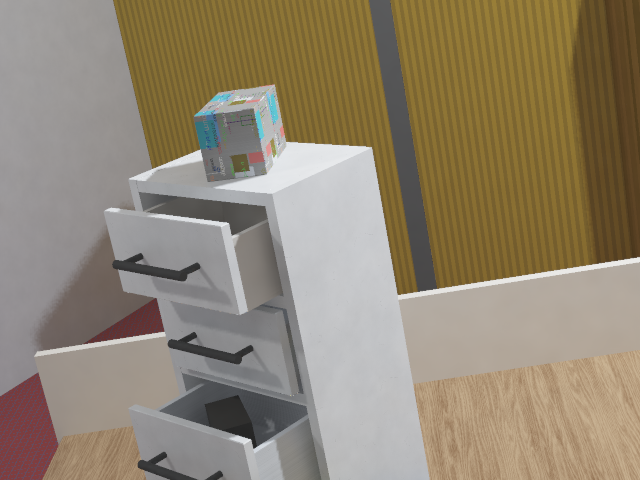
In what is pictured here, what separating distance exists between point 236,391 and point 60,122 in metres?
3.200

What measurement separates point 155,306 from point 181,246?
368.9 centimetres

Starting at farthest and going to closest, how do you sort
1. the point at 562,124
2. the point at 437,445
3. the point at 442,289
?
the point at 562,124 → the point at 442,289 → the point at 437,445

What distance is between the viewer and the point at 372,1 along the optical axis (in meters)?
2.628

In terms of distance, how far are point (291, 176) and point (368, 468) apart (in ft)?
1.227

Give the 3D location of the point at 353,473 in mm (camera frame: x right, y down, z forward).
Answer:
(40, 279, 1482)

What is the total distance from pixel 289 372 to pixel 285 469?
114 mm

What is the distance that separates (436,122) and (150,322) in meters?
1.414

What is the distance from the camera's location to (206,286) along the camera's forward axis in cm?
138.1

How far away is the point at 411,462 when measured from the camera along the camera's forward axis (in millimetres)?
1559

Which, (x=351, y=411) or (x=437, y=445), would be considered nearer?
(x=351, y=411)

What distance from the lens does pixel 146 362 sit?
6.590ft

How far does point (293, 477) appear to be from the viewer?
4.740 ft

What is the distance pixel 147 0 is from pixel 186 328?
3.448 m

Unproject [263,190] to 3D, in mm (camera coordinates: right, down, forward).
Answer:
(-62, -54, 1363)

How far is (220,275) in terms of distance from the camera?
135.6 cm

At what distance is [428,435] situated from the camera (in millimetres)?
1832

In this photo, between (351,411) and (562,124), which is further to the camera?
(562,124)

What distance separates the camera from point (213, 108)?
4.712 feet

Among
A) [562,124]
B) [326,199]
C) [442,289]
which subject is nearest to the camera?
[326,199]

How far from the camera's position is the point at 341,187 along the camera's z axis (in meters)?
1.419

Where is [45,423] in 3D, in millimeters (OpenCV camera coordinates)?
(-917, 613, 4151)
